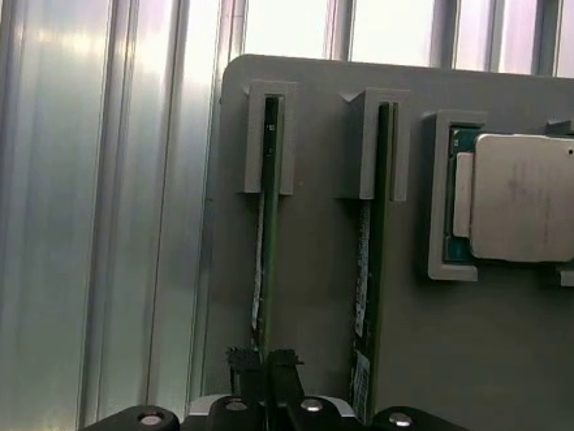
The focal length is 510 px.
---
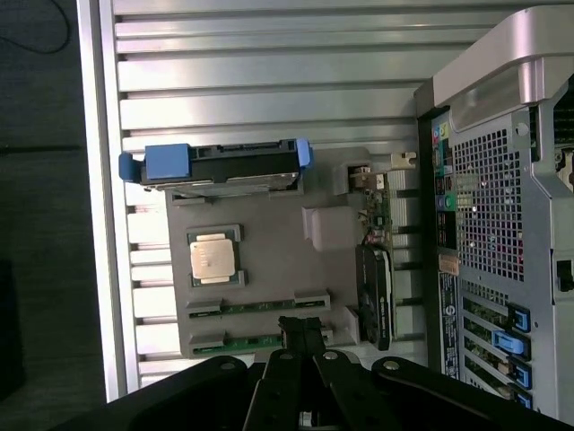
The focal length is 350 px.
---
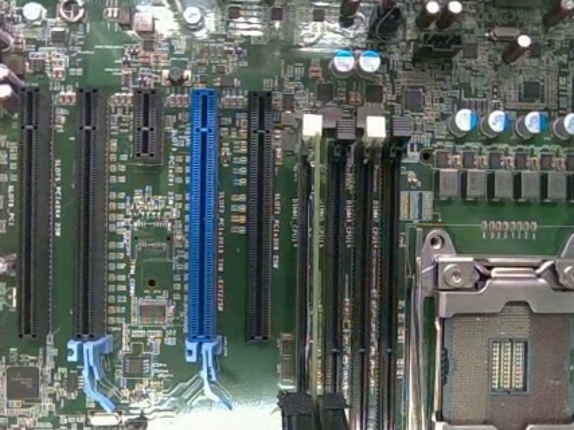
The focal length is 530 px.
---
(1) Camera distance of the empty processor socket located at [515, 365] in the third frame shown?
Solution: ~20 cm.
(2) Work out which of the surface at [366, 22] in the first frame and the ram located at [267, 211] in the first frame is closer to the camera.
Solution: The ram located at [267, 211] in the first frame.
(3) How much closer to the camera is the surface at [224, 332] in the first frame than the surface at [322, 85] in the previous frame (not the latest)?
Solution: 20 cm.
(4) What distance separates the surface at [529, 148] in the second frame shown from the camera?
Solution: ~23 cm.
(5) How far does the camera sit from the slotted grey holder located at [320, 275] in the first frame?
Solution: ~19 cm.
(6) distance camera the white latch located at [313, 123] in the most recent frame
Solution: ~18 cm.
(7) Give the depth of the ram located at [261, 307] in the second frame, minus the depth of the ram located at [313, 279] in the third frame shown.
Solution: 17 cm.
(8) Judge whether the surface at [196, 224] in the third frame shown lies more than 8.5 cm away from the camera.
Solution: Yes.
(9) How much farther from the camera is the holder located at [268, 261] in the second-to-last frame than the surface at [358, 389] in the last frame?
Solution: 17 cm.
